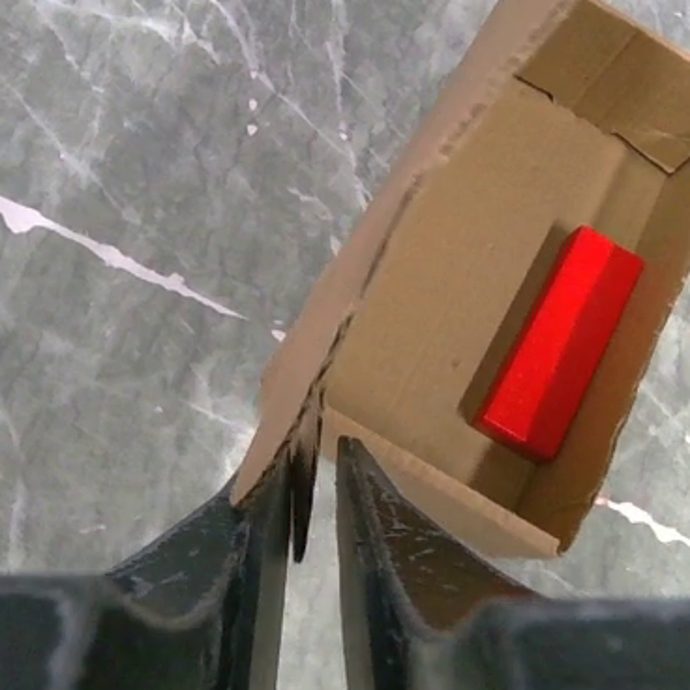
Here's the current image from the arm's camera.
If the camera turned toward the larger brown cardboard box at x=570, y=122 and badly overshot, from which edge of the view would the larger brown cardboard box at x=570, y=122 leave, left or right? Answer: Left.
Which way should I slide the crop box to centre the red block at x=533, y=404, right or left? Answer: Right.
